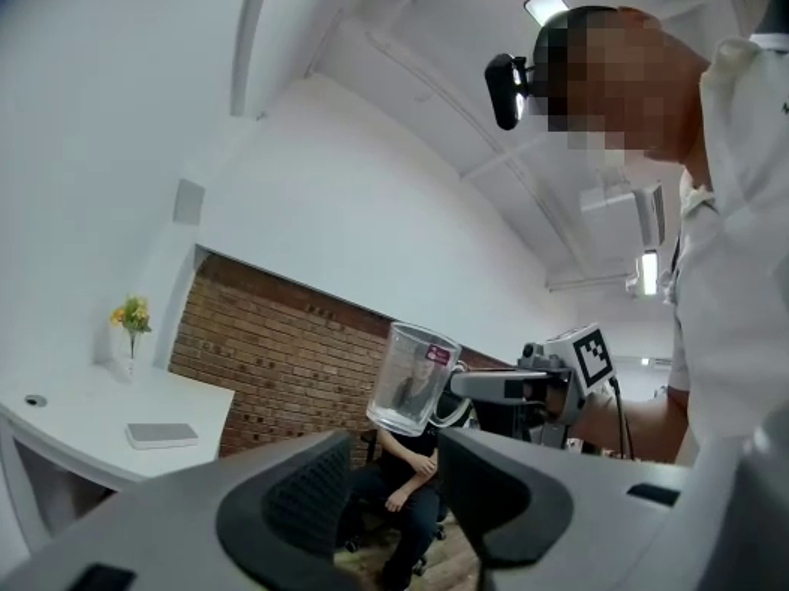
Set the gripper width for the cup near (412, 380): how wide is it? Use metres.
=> 0.064 metres.
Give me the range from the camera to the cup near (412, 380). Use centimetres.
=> 20.8 centimetres.
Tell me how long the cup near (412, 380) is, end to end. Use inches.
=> 4.1 inches.
